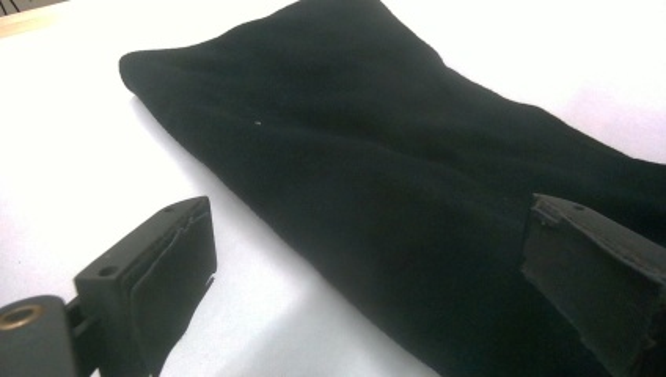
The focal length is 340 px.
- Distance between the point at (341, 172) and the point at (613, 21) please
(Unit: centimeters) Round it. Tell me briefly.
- Going straight from the point at (341, 172) to the point at (613, 21) covers 32 cm.
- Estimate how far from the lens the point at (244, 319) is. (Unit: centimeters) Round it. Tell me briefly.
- The point at (244, 319) sits 14 cm from the camera.
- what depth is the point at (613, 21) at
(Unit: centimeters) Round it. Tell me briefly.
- Seen from the camera, the point at (613, 21) lies at a depth of 31 cm.
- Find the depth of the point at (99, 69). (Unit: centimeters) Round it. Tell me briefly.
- The depth of the point at (99, 69) is 25 cm.
